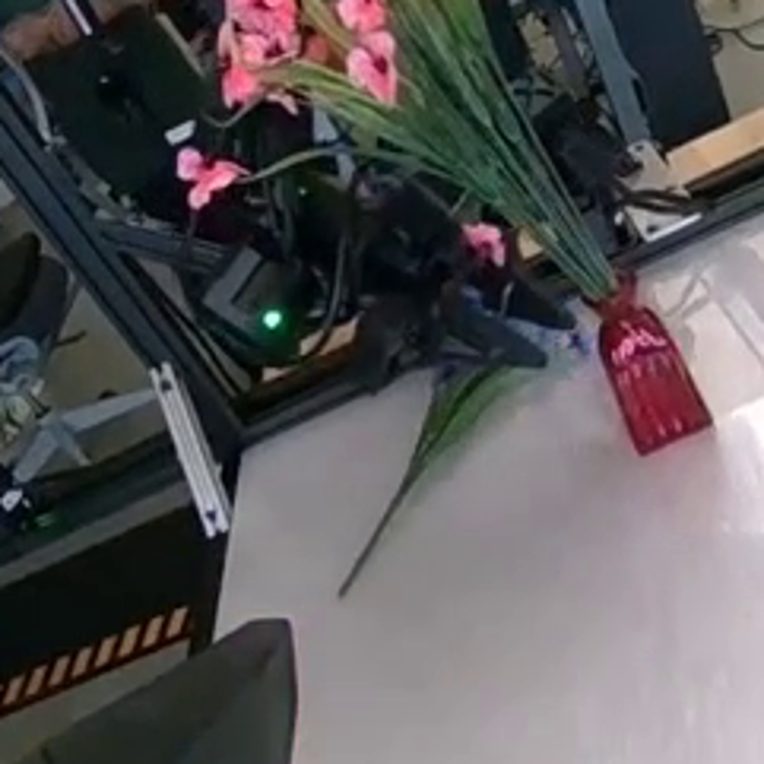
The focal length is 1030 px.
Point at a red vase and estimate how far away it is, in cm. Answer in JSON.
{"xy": [664, 413], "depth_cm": 65.6}
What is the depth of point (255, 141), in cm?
60.3
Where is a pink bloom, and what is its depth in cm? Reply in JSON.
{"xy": [369, 64], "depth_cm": 53.9}
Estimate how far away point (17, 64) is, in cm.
72.7
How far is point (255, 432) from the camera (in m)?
0.913
